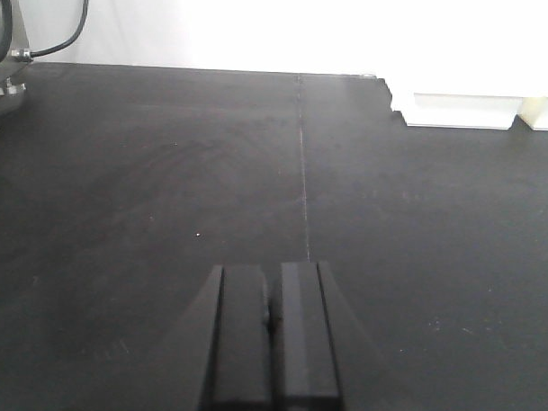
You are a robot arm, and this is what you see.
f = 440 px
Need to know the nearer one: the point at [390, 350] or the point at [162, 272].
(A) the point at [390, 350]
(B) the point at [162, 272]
(A) the point at [390, 350]
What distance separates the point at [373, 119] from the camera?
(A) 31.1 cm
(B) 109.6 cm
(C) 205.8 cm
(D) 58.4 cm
(D) 58.4 cm
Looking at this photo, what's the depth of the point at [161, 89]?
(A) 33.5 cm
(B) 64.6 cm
(B) 64.6 cm
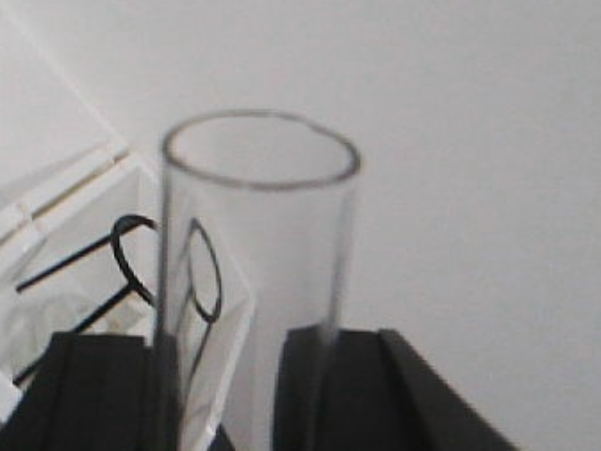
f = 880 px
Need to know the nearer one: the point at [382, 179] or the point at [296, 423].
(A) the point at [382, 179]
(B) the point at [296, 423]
(B) the point at [296, 423]
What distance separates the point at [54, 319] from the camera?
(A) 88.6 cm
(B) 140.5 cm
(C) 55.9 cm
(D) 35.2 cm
(C) 55.9 cm
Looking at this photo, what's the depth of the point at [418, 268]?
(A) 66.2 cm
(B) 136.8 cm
(A) 66.2 cm
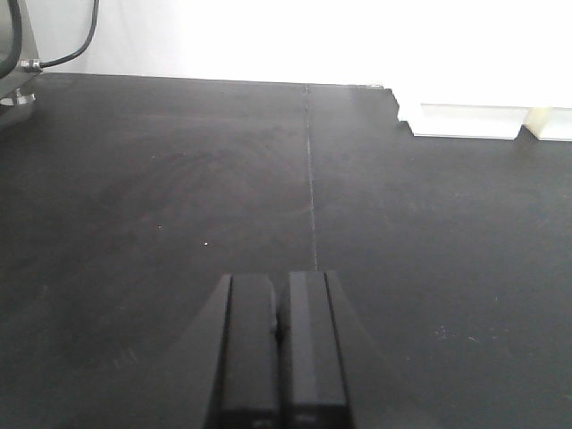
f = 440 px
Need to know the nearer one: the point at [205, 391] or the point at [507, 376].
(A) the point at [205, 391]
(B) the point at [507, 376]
(A) the point at [205, 391]
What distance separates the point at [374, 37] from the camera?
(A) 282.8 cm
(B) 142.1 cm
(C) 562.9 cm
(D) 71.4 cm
(D) 71.4 cm
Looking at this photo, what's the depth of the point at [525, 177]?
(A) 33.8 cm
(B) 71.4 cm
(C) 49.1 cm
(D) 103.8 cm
(C) 49.1 cm
